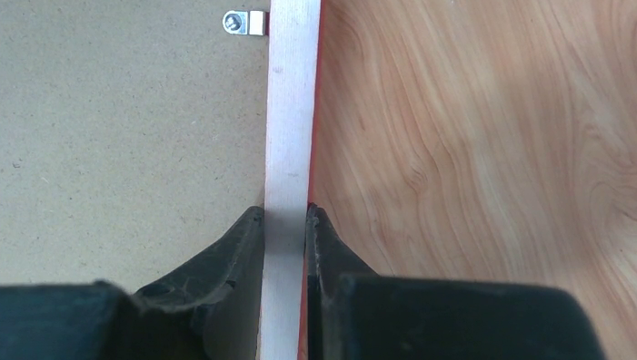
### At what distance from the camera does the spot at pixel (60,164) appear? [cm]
The depth is 15.2 cm.

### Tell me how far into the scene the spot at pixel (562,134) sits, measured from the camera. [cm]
Somewhere near 14.1 cm.

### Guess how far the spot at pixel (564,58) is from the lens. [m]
That's 0.134 m.

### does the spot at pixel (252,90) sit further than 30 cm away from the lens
Nope.

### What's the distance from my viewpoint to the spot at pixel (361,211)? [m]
About 0.156 m from the camera.

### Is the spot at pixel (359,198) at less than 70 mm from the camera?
Nope.

